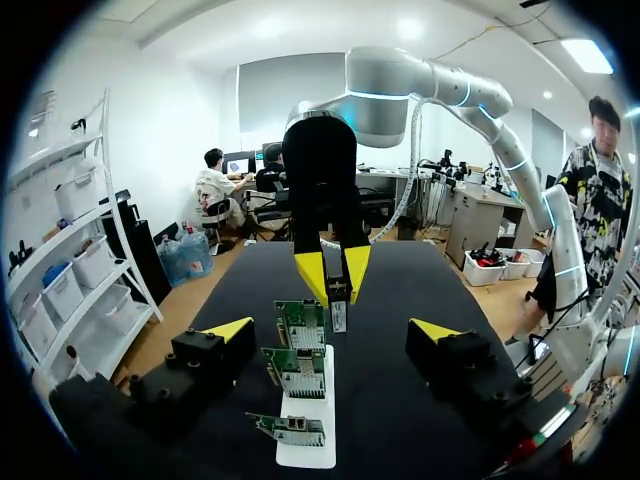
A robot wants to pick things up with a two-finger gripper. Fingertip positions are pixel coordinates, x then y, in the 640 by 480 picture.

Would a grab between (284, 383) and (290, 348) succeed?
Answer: Yes

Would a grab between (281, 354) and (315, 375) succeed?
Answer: No

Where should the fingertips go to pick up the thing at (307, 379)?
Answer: [[262, 361], [329, 363]]

